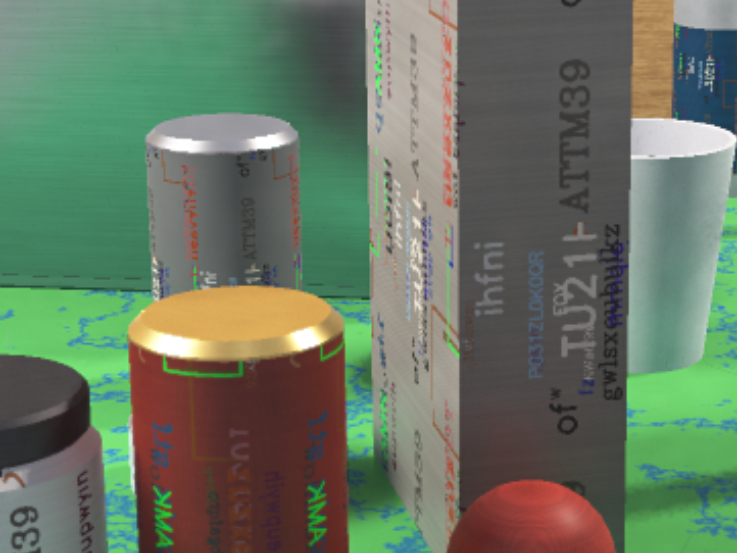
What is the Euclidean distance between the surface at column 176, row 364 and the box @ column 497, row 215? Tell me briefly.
Looks like 12.9 cm.

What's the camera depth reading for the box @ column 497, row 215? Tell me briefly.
About 68.8 cm.

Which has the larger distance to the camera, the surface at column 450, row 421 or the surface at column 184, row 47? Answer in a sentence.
The surface at column 184, row 47 lies farther out.

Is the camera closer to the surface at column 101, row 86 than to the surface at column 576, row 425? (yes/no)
no

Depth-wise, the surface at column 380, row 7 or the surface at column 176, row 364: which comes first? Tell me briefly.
The surface at column 176, row 364.

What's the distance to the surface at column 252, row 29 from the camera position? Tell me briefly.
Somewhere near 101.0 cm.

